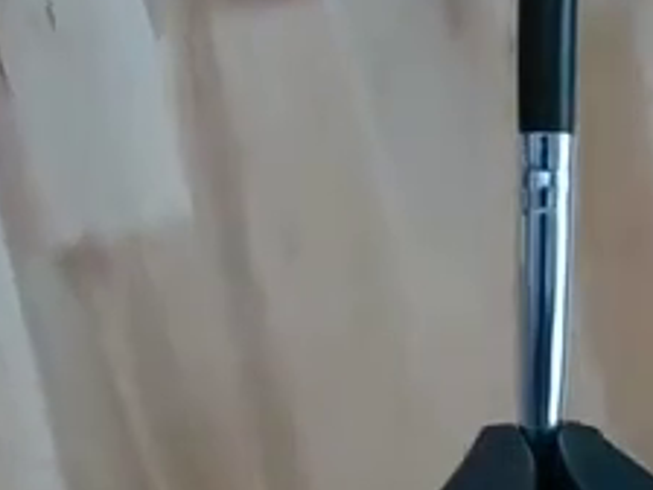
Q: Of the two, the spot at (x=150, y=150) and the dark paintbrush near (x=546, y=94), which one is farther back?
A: spot at (x=150, y=150)
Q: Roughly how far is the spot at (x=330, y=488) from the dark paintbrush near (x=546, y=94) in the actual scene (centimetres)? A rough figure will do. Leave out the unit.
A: 15
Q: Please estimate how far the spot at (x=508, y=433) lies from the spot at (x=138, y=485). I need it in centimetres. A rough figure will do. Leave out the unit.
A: 14
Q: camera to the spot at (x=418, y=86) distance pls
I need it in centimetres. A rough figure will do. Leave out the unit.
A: 25
